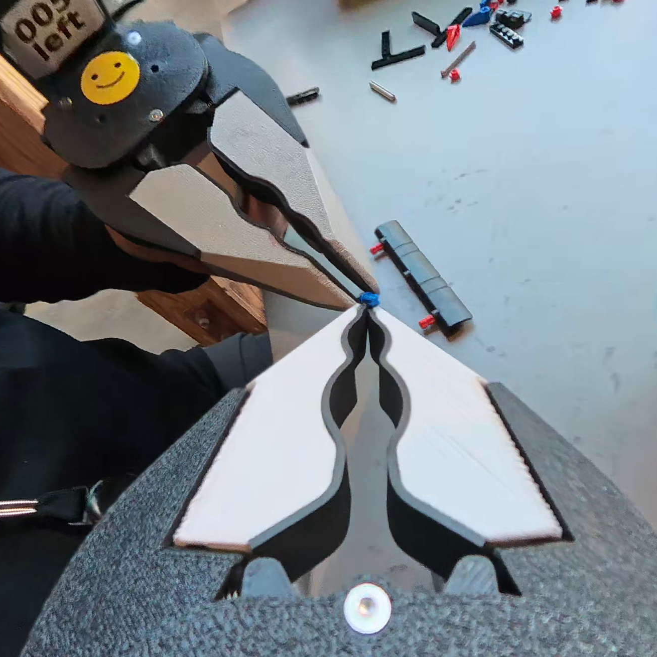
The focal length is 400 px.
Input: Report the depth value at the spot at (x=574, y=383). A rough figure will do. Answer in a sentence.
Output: I'd estimate 154 mm.
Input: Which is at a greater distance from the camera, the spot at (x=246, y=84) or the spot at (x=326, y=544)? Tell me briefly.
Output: Farther: the spot at (x=246, y=84)
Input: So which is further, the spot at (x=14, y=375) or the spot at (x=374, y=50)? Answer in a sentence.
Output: The spot at (x=374, y=50) is farther.
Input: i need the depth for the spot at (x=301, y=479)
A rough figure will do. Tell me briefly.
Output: Close to 73 mm.
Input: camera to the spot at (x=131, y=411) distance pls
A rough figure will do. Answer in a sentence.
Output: Its depth is about 269 mm.
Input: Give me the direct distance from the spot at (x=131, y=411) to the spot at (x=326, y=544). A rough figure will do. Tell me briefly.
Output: Close to 233 mm.
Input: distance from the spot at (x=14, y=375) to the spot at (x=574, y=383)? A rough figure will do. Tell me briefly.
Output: Best guess: 279 mm.
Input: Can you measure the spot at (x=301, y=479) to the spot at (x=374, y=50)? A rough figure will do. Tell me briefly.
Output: Looks like 417 mm.
